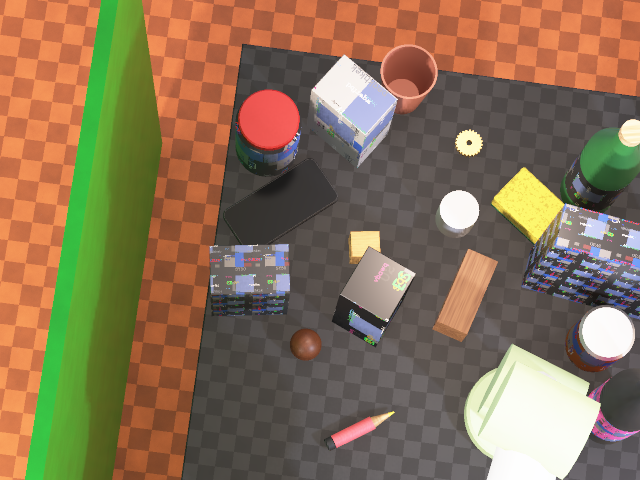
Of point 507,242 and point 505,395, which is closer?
point 505,395

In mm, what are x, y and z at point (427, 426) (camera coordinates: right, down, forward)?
(144, 250, 2452)

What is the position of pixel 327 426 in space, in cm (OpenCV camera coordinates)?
(1.0, 25.0, 244.6)

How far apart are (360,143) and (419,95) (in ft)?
0.348

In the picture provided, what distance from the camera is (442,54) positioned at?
322.3cm

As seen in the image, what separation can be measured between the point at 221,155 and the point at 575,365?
91.9cm

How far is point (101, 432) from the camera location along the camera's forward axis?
2717mm

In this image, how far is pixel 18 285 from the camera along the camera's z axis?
3.099 meters

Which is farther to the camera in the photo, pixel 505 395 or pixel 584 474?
pixel 584 474

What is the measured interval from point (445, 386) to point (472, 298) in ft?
0.426

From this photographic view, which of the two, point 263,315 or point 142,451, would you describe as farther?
point 142,451

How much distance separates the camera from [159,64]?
3.195 metres

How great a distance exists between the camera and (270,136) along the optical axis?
2.382m

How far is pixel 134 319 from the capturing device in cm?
306.2

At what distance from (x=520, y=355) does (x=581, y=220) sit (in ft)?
0.598

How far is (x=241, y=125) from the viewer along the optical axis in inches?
93.84

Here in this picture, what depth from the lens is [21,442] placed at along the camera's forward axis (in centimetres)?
304.2

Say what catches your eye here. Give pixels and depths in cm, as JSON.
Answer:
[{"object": "box", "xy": [249, 279], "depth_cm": 232.8}, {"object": "ball", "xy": [305, 344], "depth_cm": 242.5}]
